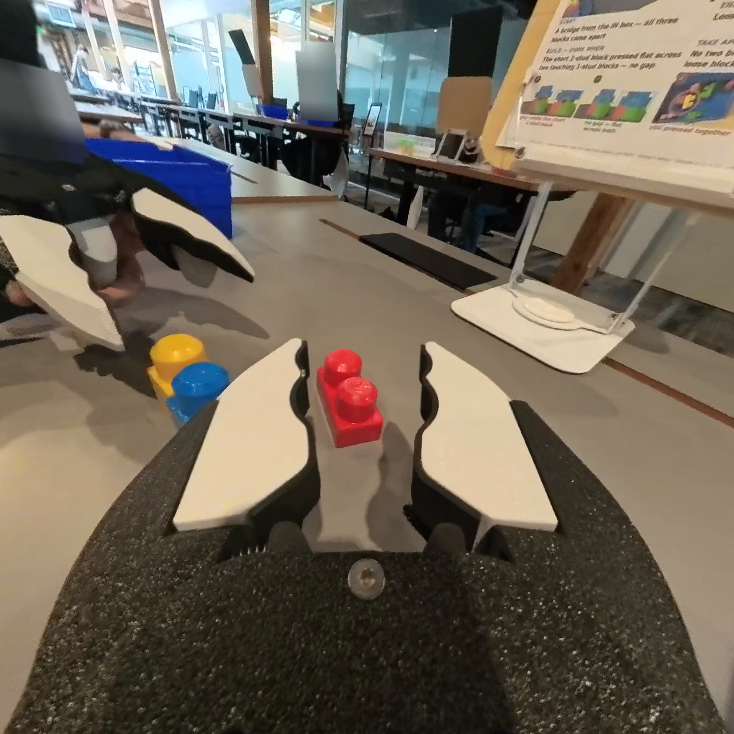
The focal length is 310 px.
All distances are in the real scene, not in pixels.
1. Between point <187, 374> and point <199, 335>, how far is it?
14.1 centimeters
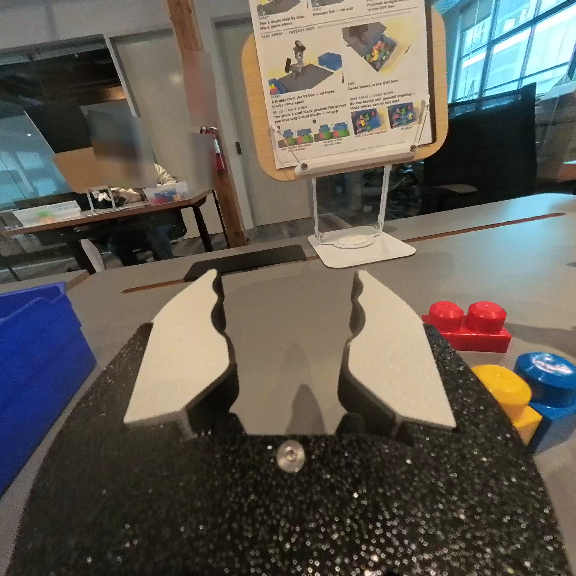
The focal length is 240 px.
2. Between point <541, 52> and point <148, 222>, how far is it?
548.8 centimeters
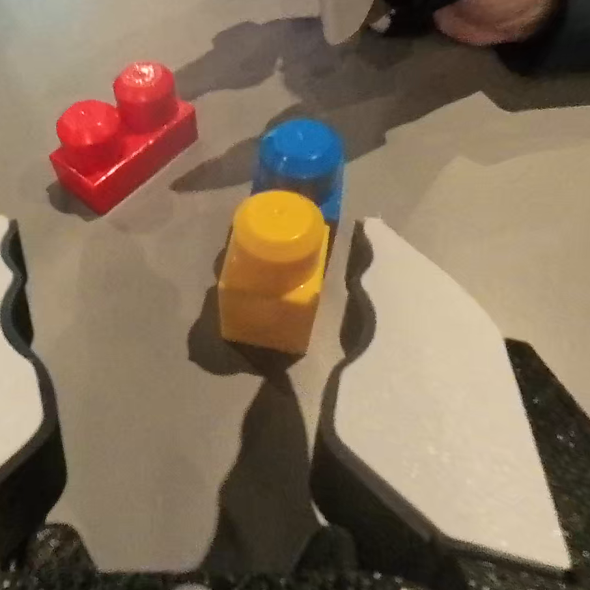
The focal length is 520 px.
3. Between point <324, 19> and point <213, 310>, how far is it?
12.2 centimeters
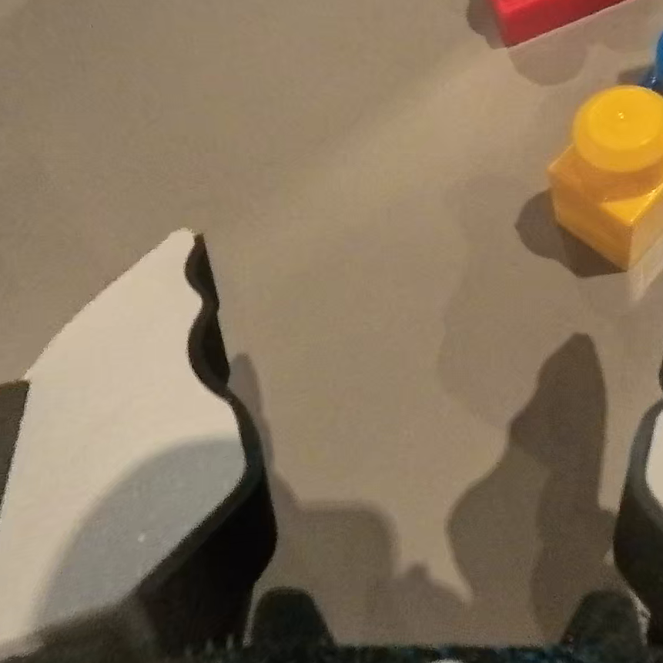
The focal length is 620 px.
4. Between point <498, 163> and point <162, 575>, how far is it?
19.3 centimeters
